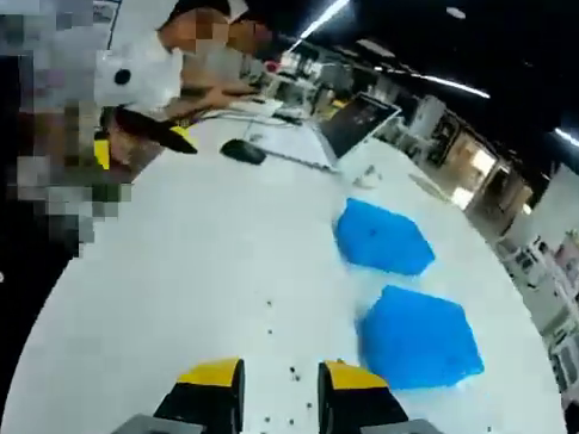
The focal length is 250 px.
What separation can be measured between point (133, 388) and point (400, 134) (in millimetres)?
5016

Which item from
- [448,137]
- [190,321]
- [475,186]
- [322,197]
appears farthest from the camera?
[448,137]

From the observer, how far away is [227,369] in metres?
0.085

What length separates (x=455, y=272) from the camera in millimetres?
499

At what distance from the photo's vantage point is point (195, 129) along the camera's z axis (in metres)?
0.618

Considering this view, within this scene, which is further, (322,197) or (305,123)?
(305,123)

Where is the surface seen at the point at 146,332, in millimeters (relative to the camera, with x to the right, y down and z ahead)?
(-135, 105, 189)

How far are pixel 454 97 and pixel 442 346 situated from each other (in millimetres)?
5078

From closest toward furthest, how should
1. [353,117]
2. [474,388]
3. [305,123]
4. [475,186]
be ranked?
[474,388], [353,117], [305,123], [475,186]

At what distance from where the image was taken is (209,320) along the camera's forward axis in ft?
0.744

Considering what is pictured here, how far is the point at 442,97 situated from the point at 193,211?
5119mm

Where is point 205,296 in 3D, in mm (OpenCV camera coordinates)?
(-89, 84, 248)

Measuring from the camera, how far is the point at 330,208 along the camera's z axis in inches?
19.71

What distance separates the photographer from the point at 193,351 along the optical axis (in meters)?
0.194

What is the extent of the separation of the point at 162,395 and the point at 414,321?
0.935 ft

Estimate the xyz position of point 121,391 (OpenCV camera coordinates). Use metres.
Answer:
(-0.140, 0.141, 0.134)

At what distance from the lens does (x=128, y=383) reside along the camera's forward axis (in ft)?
0.469

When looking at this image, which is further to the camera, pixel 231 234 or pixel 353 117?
pixel 353 117

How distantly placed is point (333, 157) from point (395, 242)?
35.4 centimetres

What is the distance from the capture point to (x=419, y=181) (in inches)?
42.13

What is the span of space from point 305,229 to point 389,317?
8.06 inches

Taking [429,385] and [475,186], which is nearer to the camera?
[429,385]

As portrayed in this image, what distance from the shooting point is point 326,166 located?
644 mm
